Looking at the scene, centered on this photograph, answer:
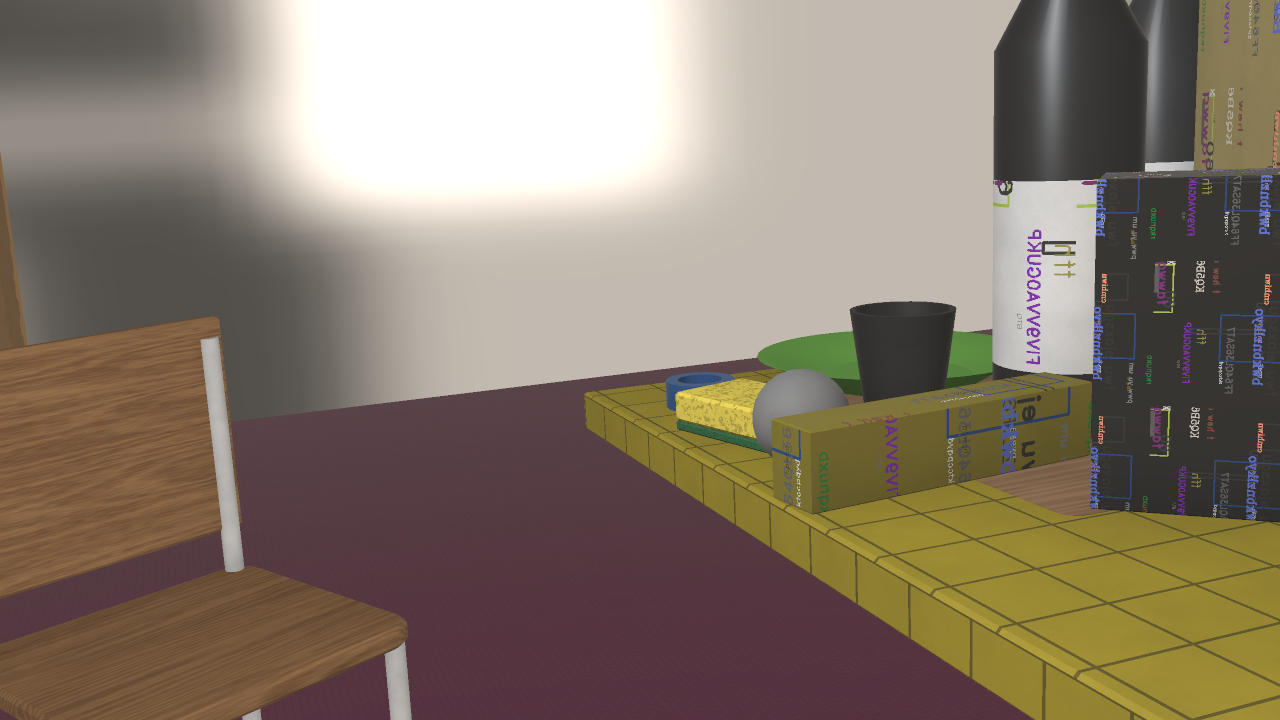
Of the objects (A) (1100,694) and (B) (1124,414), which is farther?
(B) (1124,414)

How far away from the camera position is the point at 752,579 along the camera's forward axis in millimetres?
3014

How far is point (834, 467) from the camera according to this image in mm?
630

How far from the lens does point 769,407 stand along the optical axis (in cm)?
69.6

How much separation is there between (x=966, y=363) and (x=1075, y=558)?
41.9cm

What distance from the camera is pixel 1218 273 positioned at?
0.573 metres

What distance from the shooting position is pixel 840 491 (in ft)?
2.079

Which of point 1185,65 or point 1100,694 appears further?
point 1185,65

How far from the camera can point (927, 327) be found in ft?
2.486

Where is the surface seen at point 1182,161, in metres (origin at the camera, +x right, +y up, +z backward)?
(0.384, 0.140, -0.875)

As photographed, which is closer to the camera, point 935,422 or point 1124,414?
point 1124,414

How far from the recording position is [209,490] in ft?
6.078

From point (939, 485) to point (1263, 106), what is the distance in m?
0.324

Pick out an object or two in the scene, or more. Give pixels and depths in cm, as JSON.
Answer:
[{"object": "cup", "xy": [902, 347], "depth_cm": 76.1}]

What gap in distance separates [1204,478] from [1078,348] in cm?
15.7

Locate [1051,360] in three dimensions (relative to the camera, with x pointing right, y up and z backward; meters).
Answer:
(0.247, 0.000, -0.742)

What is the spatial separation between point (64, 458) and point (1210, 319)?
1.529m

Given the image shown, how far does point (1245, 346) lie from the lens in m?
0.575
